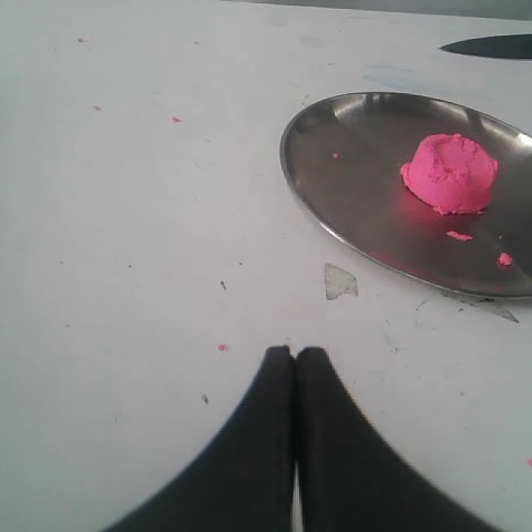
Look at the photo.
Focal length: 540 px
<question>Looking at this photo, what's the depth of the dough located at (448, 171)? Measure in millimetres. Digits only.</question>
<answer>410</answer>
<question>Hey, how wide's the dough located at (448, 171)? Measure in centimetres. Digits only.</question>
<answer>7.0</answer>
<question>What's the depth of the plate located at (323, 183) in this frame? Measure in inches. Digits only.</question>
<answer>16.2</answer>
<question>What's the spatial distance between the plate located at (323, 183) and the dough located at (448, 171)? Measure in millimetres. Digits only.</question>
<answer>94</answer>
